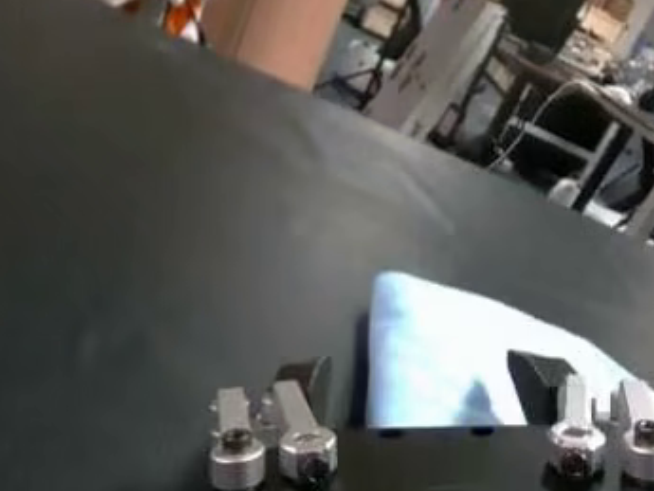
Comparing the spot at pixel <253, 131> with the spot at pixel <80, 201>, the object at greater depth is the spot at pixel <253, 131>.
Seen from the camera, the spot at pixel <630, 338> lies at a depth of 38.7 centimeters.
With the spot at pixel <275, 308> set to zero depth, the spot at pixel <436, 188> sits at 20.1 centimeters.
The camera sees the spot at pixel <230, 275> at a depth of 28.0 centimeters.
The spot at pixel <19, 19> sits 42.2 centimeters from the camera.
